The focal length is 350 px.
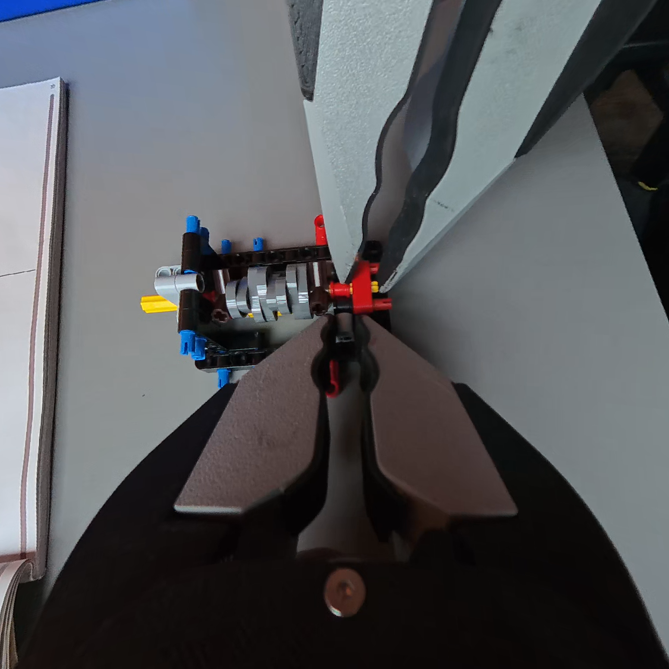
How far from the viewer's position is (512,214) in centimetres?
17.7

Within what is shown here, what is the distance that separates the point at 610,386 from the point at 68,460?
24.0cm

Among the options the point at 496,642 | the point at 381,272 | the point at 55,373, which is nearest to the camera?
the point at 496,642

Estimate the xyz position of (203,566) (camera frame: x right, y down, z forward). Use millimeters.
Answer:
(-21, 37, 55)

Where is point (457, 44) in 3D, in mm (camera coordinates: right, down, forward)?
(34, -77, 95)

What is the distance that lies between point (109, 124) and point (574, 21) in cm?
23.7

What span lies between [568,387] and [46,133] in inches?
12.09

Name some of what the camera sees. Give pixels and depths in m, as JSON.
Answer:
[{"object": "red connector", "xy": [362, 290], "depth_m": 0.142}, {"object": "lego assembly", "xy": [266, 294], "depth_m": 0.141}]

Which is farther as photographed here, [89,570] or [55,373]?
[55,373]

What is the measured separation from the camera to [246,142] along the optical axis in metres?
0.205

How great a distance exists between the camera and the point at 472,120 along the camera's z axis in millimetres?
98

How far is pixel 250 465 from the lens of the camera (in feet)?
0.237

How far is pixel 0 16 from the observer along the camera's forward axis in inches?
9.89

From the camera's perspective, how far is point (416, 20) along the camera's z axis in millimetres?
84

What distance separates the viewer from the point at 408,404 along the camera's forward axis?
86mm

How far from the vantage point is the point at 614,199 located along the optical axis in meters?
0.174

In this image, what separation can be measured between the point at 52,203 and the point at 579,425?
0.921 ft
